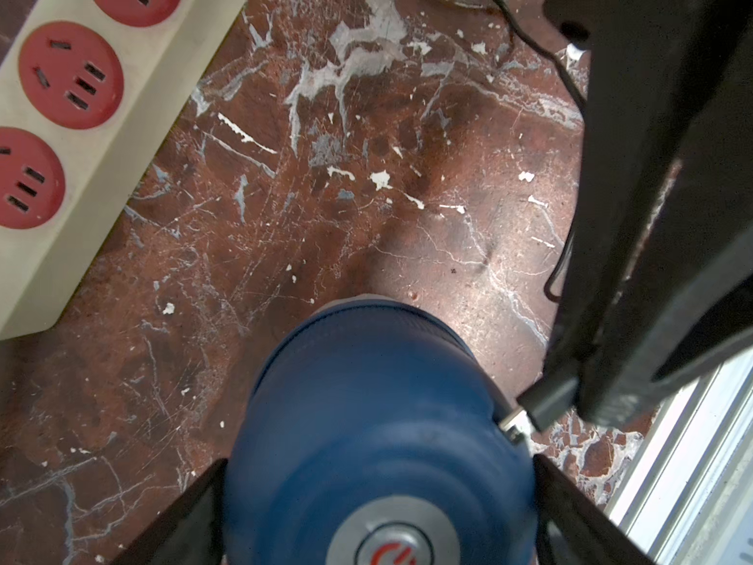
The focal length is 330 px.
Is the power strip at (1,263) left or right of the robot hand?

left

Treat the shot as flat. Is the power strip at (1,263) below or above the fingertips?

Above

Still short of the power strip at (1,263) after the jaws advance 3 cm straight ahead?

Yes

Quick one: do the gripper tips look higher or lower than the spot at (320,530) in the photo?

Higher

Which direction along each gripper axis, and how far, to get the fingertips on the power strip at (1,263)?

Left: 15.2 cm, up: 3.7 cm and forward: 6.1 cm

